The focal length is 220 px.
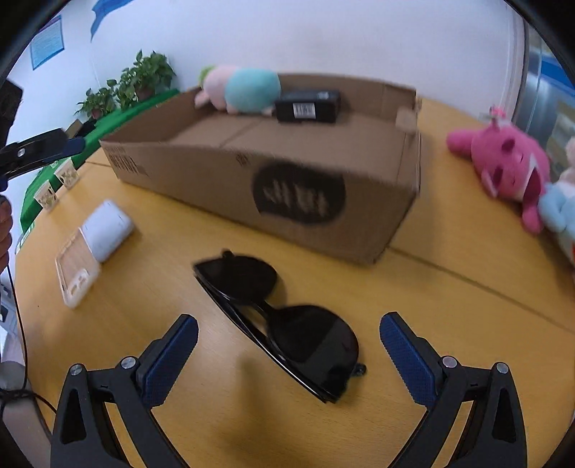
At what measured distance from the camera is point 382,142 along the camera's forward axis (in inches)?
10.96

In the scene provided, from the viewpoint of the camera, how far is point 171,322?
152 millimetres

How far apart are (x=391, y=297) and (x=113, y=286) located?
26.1cm

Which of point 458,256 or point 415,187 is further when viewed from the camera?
point 458,256

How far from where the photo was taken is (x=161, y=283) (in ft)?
0.567

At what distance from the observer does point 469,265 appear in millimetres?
159

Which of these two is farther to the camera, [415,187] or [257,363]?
[257,363]

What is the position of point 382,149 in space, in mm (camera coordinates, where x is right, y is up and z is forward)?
(131, 138, 265)

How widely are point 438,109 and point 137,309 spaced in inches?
31.56

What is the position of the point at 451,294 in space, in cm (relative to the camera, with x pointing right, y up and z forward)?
(13.8, -3.8, 14.6)

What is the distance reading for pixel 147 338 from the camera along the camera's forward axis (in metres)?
0.142

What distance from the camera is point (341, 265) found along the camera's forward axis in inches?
6.79

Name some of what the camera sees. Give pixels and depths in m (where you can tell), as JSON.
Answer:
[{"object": "black box", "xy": [309, 106], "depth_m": 0.292}, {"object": "shallow cardboard box", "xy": [323, 173], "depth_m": 0.110}, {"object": "pink-and-teal plush", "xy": [244, 88], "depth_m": 0.309}, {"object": "clear phone case", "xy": [76, 274]}, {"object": "blue-and-white plush", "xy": [557, 212]}, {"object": "white case", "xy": [108, 229], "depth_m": 0.191}]

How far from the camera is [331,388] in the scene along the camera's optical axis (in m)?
0.098

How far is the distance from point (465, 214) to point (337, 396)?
24.2 centimetres

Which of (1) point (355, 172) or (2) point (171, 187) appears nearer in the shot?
(1) point (355, 172)

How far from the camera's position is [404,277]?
0.161 metres

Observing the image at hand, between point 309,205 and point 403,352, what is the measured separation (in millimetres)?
99
